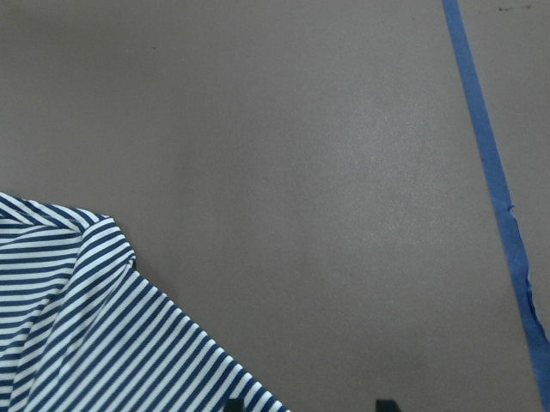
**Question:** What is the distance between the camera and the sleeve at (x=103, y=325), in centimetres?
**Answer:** ~20.7 cm.

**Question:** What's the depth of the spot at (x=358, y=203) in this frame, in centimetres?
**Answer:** ~22.5 cm.

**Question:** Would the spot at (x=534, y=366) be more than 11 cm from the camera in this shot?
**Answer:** Yes.

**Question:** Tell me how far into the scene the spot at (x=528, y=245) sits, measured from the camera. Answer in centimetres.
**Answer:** ~20.3 cm.

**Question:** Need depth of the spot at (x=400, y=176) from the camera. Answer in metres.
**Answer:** ~0.228 m.

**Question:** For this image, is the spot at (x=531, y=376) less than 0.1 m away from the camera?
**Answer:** No.

